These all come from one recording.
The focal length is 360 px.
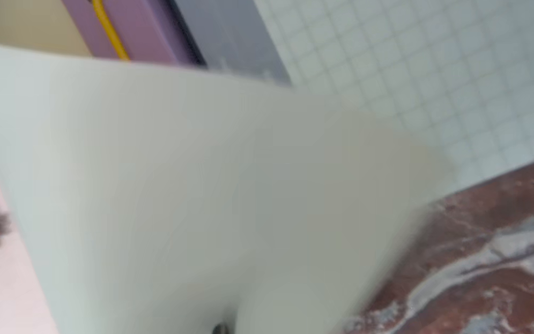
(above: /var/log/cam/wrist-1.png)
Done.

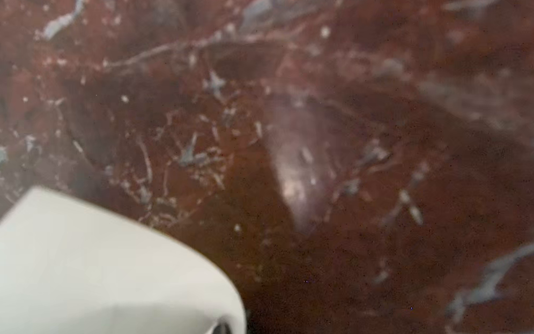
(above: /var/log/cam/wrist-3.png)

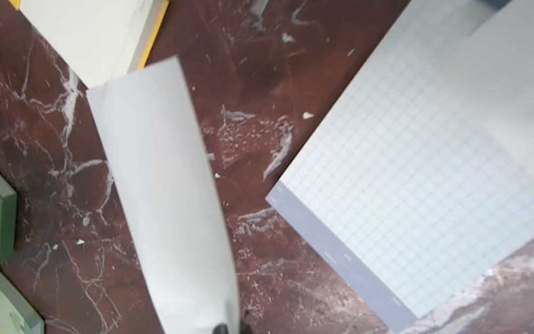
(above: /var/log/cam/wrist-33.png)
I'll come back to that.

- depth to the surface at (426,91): 15.8 cm
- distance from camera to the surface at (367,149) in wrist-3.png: 6.6 cm
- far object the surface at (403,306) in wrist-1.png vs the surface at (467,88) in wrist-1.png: the surface at (403,306) in wrist-1.png
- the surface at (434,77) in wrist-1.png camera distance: 8.9 cm
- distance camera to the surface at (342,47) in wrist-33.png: 18.0 cm
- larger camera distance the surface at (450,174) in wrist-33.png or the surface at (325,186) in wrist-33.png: the surface at (325,186) in wrist-33.png
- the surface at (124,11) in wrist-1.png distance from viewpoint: 8.0 cm
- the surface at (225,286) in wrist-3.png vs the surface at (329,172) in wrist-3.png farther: the surface at (225,286) in wrist-3.png
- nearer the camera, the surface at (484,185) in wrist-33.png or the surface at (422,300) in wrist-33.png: the surface at (484,185) in wrist-33.png
